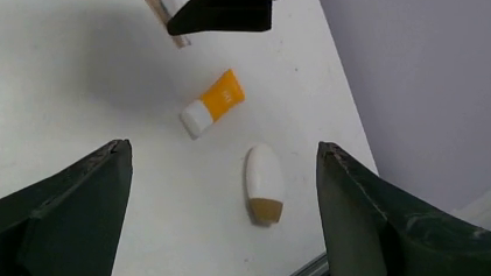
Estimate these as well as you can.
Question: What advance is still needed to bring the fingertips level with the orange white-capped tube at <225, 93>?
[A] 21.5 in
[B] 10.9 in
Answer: [B] 10.9 in

